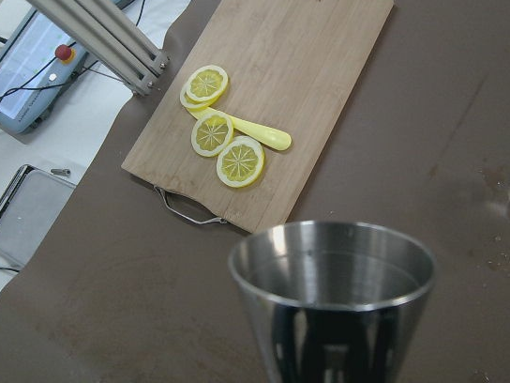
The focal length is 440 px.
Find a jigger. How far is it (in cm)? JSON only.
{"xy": [334, 293], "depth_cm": 21.9}
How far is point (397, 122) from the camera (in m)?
0.48
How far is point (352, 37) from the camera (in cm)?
52.4
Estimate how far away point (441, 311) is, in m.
0.39
